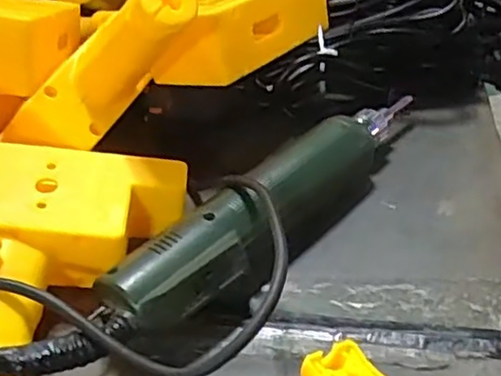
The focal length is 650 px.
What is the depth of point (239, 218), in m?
0.336
